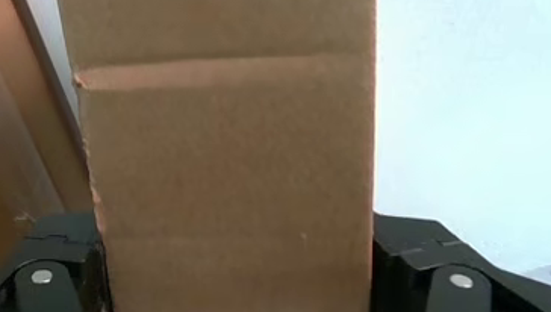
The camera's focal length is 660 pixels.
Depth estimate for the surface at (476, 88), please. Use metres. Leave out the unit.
0.408
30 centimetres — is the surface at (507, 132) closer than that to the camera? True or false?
False.
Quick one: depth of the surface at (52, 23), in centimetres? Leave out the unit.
34.1
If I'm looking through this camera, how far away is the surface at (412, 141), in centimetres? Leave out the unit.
41.9
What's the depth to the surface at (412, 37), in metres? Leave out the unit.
0.385
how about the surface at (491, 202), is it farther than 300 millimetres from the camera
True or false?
True.
